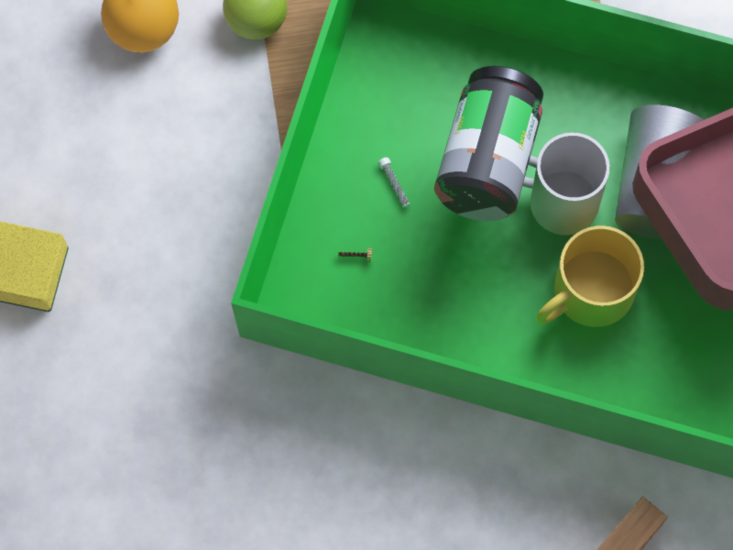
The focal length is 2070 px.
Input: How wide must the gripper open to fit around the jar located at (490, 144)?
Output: Roughly 0.08m.
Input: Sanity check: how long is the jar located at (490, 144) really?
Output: It comes to about 0.15m.
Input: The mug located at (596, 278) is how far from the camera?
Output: I'd estimate 2.09m.
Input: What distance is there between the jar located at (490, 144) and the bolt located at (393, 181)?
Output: It comes to 0.18m.
